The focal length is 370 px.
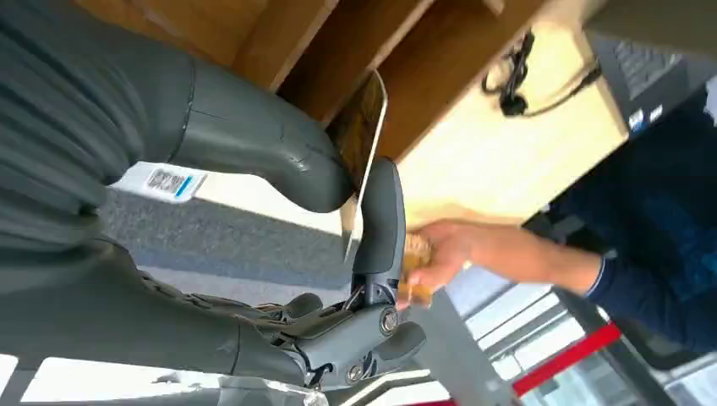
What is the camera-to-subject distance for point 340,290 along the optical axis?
88.29 inches

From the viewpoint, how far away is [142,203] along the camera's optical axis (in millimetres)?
1290

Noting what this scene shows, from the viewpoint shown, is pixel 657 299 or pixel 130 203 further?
pixel 130 203

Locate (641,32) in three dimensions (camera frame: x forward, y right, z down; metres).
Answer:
(0.260, 0.203, -0.125)

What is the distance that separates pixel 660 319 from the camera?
1.809 feet

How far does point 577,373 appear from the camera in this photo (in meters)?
3.028

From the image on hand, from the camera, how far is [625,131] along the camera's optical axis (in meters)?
0.487

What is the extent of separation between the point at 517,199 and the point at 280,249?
139.5cm

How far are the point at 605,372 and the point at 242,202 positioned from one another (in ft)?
11.656

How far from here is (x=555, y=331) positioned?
160.55 inches

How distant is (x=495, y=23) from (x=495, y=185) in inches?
13.87

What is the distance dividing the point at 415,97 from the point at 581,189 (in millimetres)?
757

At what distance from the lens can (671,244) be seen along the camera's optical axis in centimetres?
58.6

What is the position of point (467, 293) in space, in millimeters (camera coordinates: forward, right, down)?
(3022, 894, 730)

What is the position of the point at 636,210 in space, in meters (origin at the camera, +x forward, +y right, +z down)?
(0.648, 0.496, 0.008)

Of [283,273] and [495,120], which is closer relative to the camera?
[495,120]

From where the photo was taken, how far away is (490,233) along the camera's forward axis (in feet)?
1.656

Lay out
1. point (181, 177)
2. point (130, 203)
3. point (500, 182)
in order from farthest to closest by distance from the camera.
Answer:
1. point (130, 203)
2. point (500, 182)
3. point (181, 177)

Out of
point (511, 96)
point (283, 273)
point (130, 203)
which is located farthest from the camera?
point (283, 273)

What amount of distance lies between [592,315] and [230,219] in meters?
2.973

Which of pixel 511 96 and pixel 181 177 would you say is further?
pixel 511 96

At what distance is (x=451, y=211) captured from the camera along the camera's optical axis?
0.477 meters

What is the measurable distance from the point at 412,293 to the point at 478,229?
0.137 m
